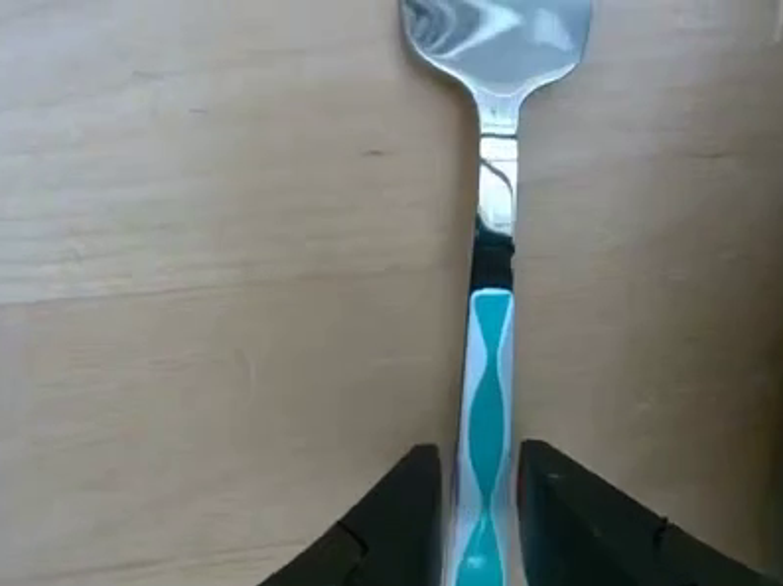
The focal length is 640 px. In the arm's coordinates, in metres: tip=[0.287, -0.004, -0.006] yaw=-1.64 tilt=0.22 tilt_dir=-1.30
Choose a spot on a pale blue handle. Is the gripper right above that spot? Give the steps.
Pale blue handle: pixel (482, 486)
Where the gripper would land: (461, 467)
Error right in the image ~ 0.001 m
Error up in the image ~ 0.000 m
Image right, in the arm's axes = (cos(yaw), sin(yaw)) = (cos(-1.64), sin(-1.64)) = (-0.069, -0.998)
Image up, in the arm's axes = (-sin(yaw), cos(yaw)) = (0.998, -0.069)
Move = error right * image right + error up * image up = 0.001 * (-0.069, -0.998) + 0.000 * (0.998, -0.069) = (0.000, -0.001) m
Goal = tip + move = (0.287, -0.004) + (0.000, -0.001) = (0.287, -0.005) m
Distance to move = sqrt(0.000**2 + (-0.001)**2) = 0.001 m
Lined up (within 0.02 m)? 0.001 < 0.02, so yes
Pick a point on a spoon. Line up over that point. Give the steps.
Spoon: pixel (503, 46)
Where the gripper would land: (461, 467)
Error right in the image ~ 0.003 m
Error up in the image ~ 0.066 m
Image right, in the arm's axes = (cos(yaw), sin(yaw)) = (cos(-1.64), sin(-1.64)) = (-0.069, -0.998)
Image up, in the arm's axes = (-sin(yaw), cos(yaw)) = (0.998, -0.069)
Move = error right * image right + error up * image up = 0.003 * (-0.069, -0.998) + 0.066 * (0.998, -0.069) = (0.066, -0.008) m
Goal = tip + move = (0.287, -0.004) + (0.066, -0.008) = (0.353, -0.012) m
Distance to move = sqrt(0.066**2 + (-0.008)**2) = 0.066 m
Lined up before the move (within 0.02 m)? 0.066 >= 0.02, so no
